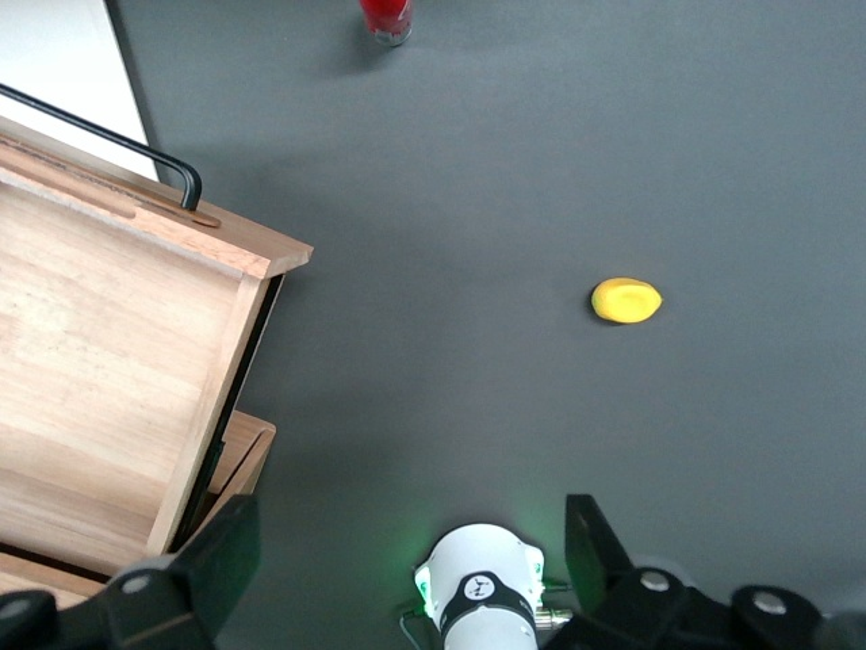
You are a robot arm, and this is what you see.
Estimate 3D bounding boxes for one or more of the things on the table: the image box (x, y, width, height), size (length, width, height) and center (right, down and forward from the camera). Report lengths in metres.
yellow lemon: [591, 278, 72, 46]; [0.080, 0.053, 0.042]; [0.242, -0.032, 0.655] m

